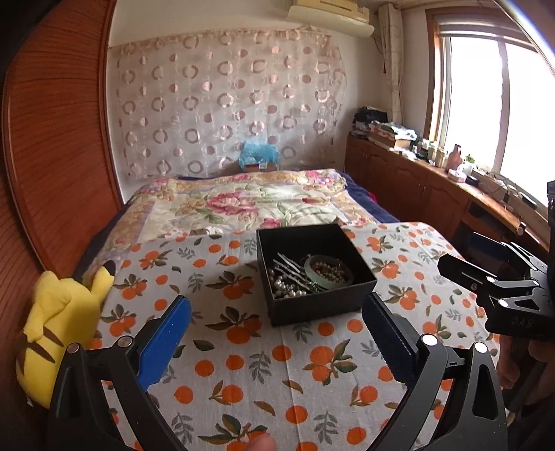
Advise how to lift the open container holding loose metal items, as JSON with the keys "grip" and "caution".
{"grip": "hold it firmly by opposite side walls", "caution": "keep it level so the contents don't spill"}
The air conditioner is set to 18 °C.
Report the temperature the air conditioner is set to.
The air conditioner is set to 18 °C.
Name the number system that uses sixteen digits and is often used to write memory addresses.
Hexadecimal
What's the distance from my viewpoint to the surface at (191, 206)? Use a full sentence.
Measured from the camera, the surface at (191, 206) is 3.5 ft away.
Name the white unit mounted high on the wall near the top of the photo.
An air conditioner
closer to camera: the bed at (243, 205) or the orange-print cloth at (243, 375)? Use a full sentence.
Between the bed at (243, 205) and the orange-print cloth at (243, 375), the one more in the foreground is the orange-print cloth.
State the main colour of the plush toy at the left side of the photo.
The plush toy is mainly yellow.
